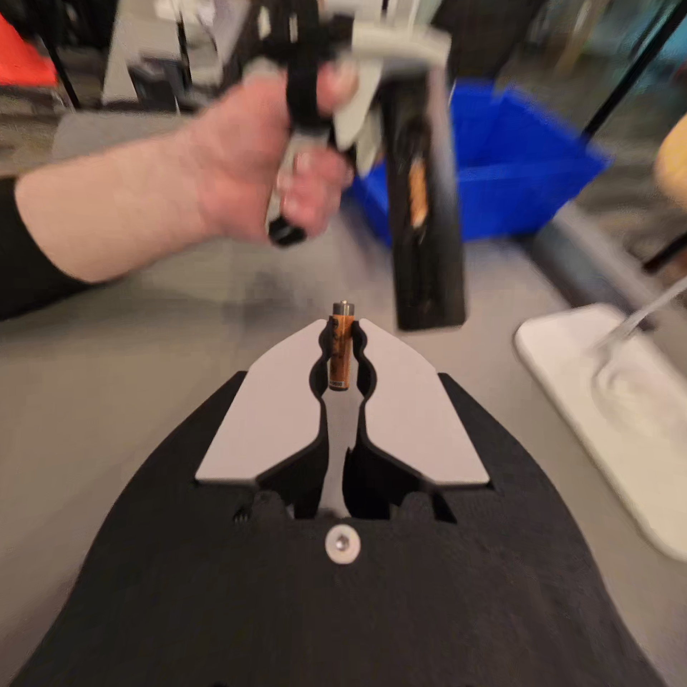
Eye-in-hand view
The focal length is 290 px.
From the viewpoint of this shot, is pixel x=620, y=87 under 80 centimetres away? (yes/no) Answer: no
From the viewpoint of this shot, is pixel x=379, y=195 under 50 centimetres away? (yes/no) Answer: yes
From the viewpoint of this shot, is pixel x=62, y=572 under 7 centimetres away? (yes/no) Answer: no
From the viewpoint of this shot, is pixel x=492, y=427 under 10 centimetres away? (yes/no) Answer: yes
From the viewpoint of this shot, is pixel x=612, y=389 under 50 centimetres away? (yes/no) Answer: yes
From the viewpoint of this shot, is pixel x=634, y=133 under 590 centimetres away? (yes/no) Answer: yes
